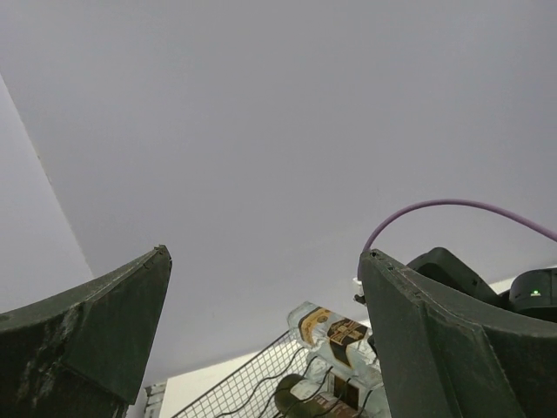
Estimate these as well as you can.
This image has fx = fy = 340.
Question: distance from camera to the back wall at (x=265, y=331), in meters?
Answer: 0.830 meters.

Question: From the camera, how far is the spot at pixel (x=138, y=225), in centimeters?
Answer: 72.0 centimeters.

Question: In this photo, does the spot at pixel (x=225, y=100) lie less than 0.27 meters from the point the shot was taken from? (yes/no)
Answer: No.

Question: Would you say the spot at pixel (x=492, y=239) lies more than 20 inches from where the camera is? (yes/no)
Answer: Yes.

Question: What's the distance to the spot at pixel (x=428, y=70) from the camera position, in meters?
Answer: 0.718 meters.

